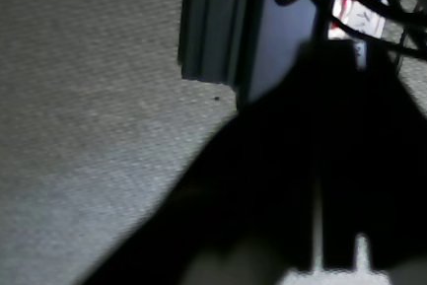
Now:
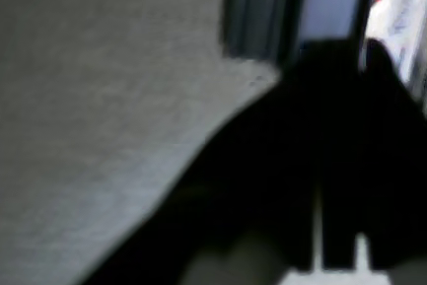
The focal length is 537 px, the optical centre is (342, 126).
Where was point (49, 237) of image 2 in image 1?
[7, 253]
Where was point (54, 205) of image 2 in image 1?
[12, 222]
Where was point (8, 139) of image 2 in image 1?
out of view
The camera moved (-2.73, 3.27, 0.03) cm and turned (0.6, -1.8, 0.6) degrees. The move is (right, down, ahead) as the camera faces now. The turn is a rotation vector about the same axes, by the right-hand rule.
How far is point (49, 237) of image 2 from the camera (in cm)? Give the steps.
Same point in image 1: (7, 253)
Lens distortion: small
Corrected for the turn = (7, 253) rotated by (-0.6, 1.8, -0.6) degrees = (31, 260)
Parallax in y = 260 - 237 = 23 px
Pixels from centre = 260 - 126 = 134 px
Depth = (focal length * move down - pixels from centre * move ahead) / parallax = (537 * 3.27 - 134 * 0.03) / 23 = (1755.99 - 4.02) / 23 = 1751.97 / 23 = 76.2 cm
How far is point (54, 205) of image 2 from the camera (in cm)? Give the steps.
Same point in image 1: (12, 222)
Lens distortion: small
Corrected for the turn = (12, 222) rotated by (-0.6, 1.8, -0.6) degrees = (35, 229)
Parallax in y = 229 - 205 = 24 px
Pixels from centre = 229 - 126 = 103 px
Depth = (focal length * move down - pixels from centre * move ahead) / parallax = (537 * 3.27 - 103 * 0.03) / 24 = (1755.99 - 3.09) / 24 = 1752.9 / 24 = 73.0 cm
